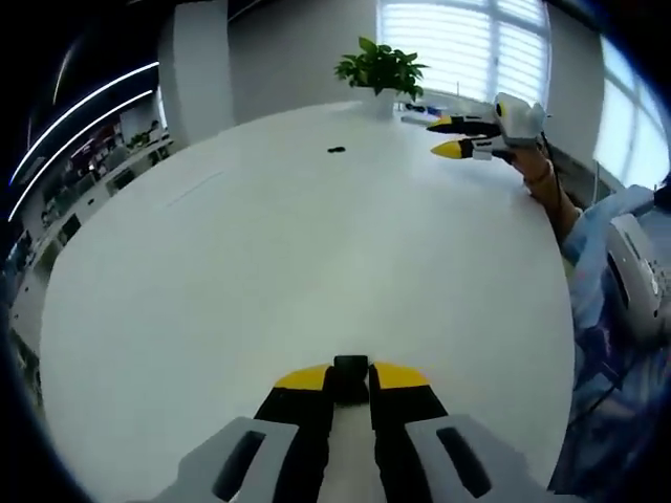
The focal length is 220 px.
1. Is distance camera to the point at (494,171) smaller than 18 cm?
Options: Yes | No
No
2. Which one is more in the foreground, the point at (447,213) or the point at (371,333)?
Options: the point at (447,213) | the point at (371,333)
the point at (371,333)
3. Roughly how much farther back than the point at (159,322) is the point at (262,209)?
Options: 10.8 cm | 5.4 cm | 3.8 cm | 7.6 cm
10.8 cm
